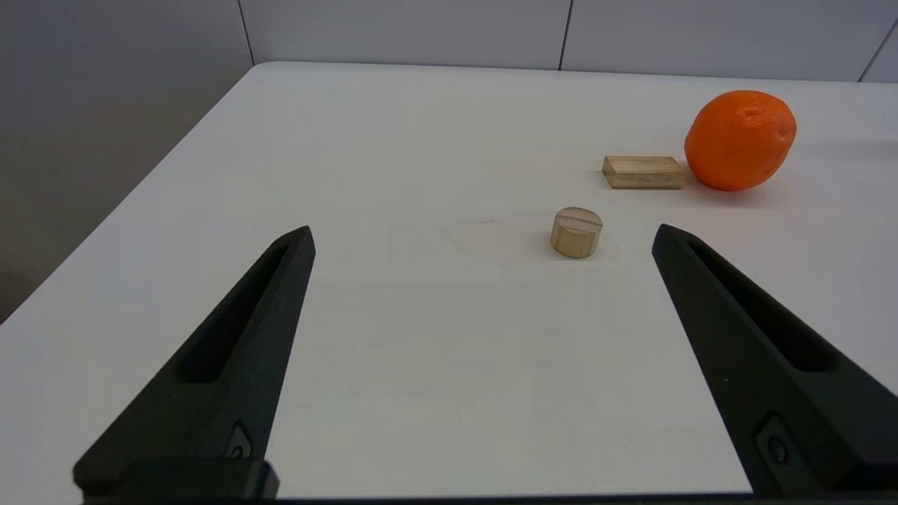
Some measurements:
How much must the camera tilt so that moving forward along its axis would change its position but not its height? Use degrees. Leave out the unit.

40

